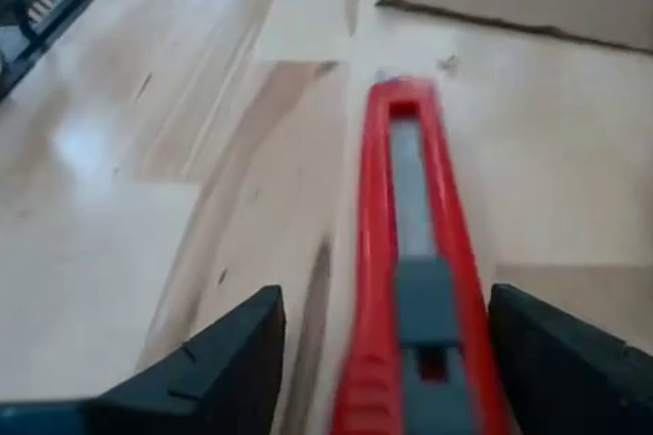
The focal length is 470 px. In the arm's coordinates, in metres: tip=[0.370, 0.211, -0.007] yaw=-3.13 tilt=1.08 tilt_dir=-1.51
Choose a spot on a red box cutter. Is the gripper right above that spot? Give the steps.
Red box cutter: pixel (413, 309)
Going straight down, the gripper lands at: (398, 318)
Offset right in the image ≈ 0.003 m
Offset up in the image ≈ -0.004 m
Image right, in the arm's axes = (cos(yaw), sin(yaw)) = (cos(-3.13), sin(-3.13)) = (-1.000, -0.012)
Image up, in the arm's axes = (-sin(yaw), cos(yaw)) = (0.012, -1.000)
Move = offset right × image right + offset up × image up = 0.003 × (-1.000, -0.012) + (-0.004) × (0.012, -1.000) = (-0.003, 0.004) m
New position = tip + move = (0.370, 0.211) + (-0.003, 0.004) = (0.367, 0.215) m
Length of the move = √((-0.003)² + 0.004²) = 0.005 m
Lined up (within 0.02 m)? 0.005 < 0.02, so yes
